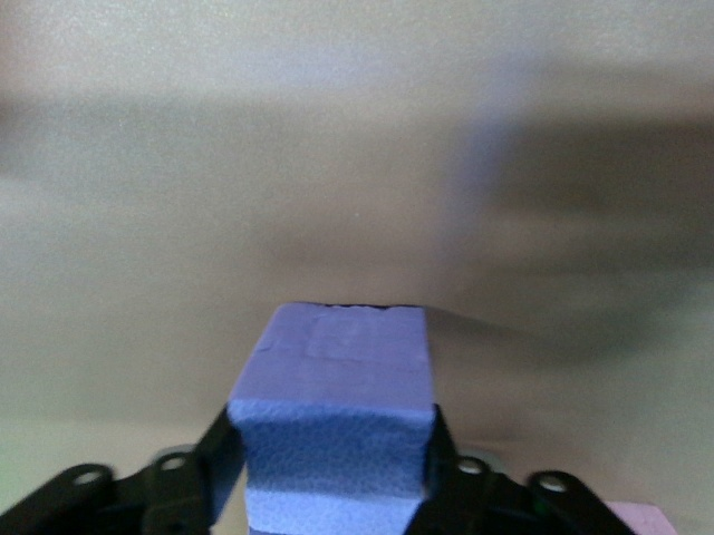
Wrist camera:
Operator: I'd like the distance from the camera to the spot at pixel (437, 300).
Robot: 17.3 cm
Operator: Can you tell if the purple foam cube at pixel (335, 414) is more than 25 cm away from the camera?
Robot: no
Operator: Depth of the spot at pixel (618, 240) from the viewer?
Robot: 16.0 cm
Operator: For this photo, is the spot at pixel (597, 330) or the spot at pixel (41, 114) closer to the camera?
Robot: the spot at pixel (41, 114)
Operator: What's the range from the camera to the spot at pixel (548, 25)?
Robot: 13.1 cm
